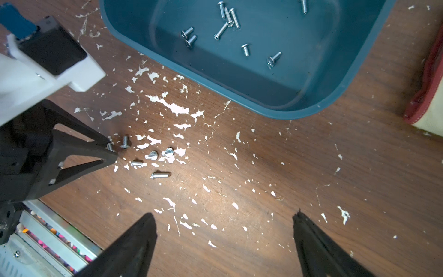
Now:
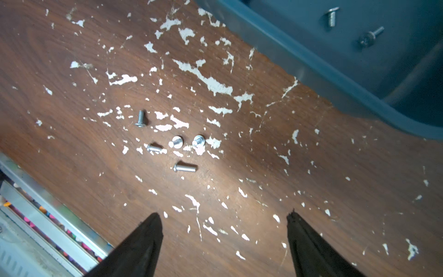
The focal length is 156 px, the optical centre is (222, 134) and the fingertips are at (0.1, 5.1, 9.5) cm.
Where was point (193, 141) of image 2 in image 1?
[165, 153]
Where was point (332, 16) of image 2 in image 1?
[245, 49]
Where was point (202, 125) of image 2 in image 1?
[171, 139]
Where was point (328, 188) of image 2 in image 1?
[269, 173]
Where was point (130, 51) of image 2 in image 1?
[116, 94]
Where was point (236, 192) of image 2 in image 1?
[201, 189]
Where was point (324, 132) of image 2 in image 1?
[258, 130]
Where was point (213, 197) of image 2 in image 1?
[185, 196]
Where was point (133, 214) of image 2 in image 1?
[124, 222]
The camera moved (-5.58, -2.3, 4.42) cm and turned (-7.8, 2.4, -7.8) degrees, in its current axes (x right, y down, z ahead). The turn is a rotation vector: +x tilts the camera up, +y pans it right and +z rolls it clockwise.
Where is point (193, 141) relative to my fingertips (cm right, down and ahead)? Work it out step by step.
Same point in image 1: (165, 153)
Lens distortion: small
Without the rotation = (165, 153) rotated by (7.8, -2.4, 7.8) degrees = (157, 123)
Disparity in x = 157 - 193 = -36 px
Pixels from centre = 157 - 222 = -65 px
Depth = (focal length * move right - pixels from centre * move ahead) / disparity = (156 * (-5.58) - (-65) * 4.42) / (-36) = (-870.48 - (-287.3)) / (-36) = -583.18 / (-36) = 16.2 cm
Right of the camera = (x - centre x) * depth / focal length = (193 - 222) * 16.2 / 156 = -3.0 cm
Down from the camera = (y - centre y) * depth / focal length = (141 - 134) * 16.2 / 156 = 0.7 cm
From the fingertips = (right, down, depth) - fingertips = (-3.0, 0.7, 16.2) - (0.1, 5.1, 9.5) = (-3.1, -4.4, 6.7) cm
If I closed now, would that point be between the fingertips? no
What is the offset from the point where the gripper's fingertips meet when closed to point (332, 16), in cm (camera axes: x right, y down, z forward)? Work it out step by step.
Same point in image 1: (245, 49)
Lens distortion: small
Without the rotation = (245, 49) rotated by (7.8, -2.4, 7.8) degrees = (254, 24)
Disparity in x = 254 - 332 = -78 px
Pixels from centre = 254 - 222 = 32 px
Depth = (focal length * move right - pixels from centre * move ahead) / disparity = (156 * (-5.58) - 32 * 4.42) / (-78) = (-870.48 - 141.44) / (-78) = -1011.92 / (-78) = 13.0 cm
Right of the camera ~ 9.3 cm
Down from the camera ~ -9.3 cm
From the fingertips = (right, down, depth) - fingertips = (9.3, -9.3, 13.0) - (0.1, 5.1, 9.5) = (9.2, -14.4, 3.5) cm
If I closed now, would that point be between the fingertips? no
